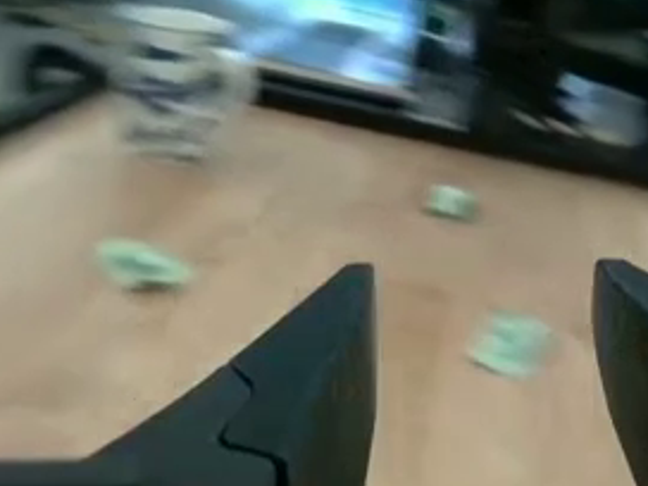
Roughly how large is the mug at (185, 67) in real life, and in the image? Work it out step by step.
Actual size ≈ 11.4 cm
Edge pixels: (176, 156), (191, 9)
Size in the image = sqrt((191 - 176)^2 + (156 - 9)^2) = 148 px
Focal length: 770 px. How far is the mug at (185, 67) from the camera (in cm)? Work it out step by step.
Distance from the camera = focal length * actual size / size in the image = 770 * 11.4 / 148 = 59.3 cm
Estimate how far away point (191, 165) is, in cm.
60.6
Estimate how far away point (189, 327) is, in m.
0.40
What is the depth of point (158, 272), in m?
0.45
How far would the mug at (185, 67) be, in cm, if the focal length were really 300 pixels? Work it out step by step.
Distance from the camera = focal length * actual size / size in the image = 300 * 11.4 / 148 = 23.1 cm
